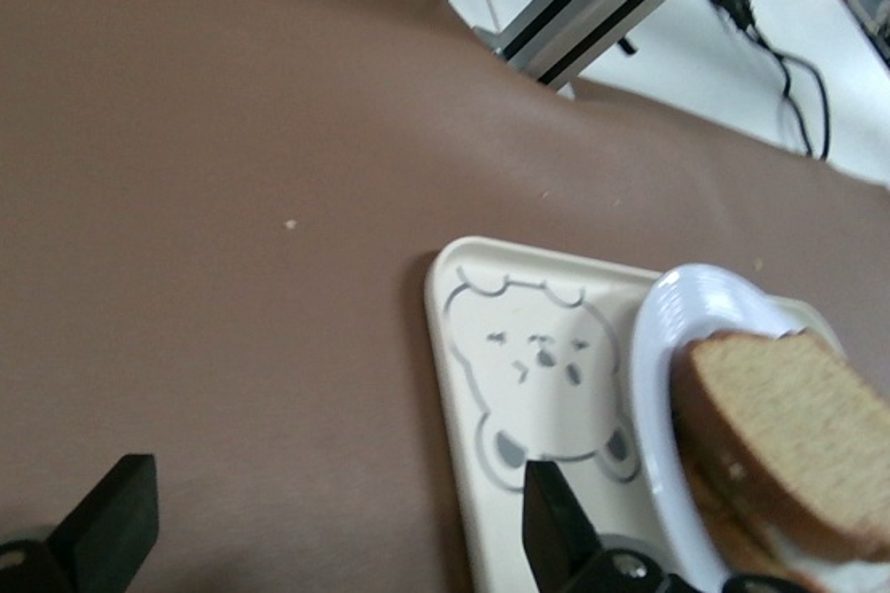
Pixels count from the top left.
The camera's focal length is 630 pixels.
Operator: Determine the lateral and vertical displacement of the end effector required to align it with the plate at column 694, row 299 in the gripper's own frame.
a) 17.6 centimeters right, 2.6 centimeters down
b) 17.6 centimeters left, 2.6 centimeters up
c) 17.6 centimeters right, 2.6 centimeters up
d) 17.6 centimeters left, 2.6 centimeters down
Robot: c)
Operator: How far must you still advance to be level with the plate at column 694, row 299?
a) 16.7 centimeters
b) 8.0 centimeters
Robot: a)
